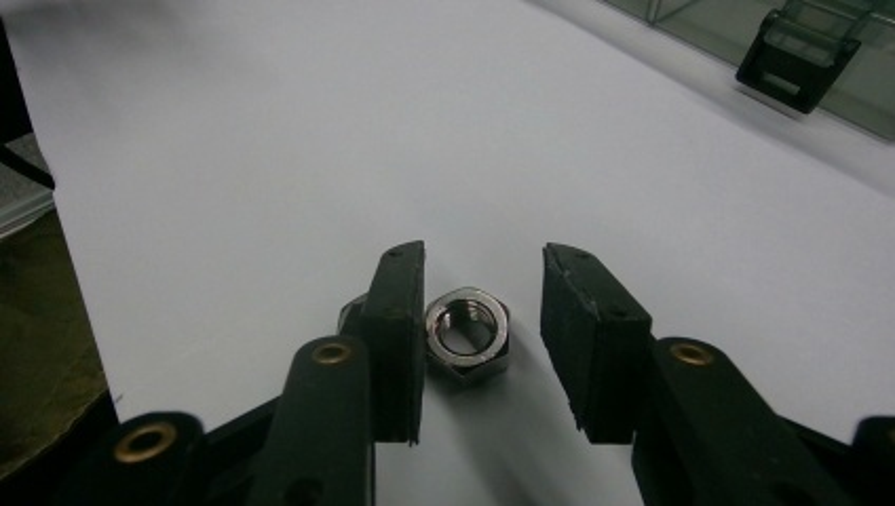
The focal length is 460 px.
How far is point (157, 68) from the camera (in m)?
0.210
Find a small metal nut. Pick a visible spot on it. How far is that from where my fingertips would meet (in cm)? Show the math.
Where the fingertips would meet: at (483, 279), depth ≈ 11.2 cm
Small metal nut: at (467, 306), depth ≈ 10.4 cm
Ahead = object depth − fingertip depth = 10.4 − 11.2 = -0.8 cm
Right of the fingertips ≈ -0.4 cm
Down from the fingertips ≈ 0.6 cm
Total distance = √(ahead² + right² + down²) = √((-0.8)² + (-0.4)² + 0.6²) = 1.1 cm
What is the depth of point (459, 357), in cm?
9.9
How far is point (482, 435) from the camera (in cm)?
10.8
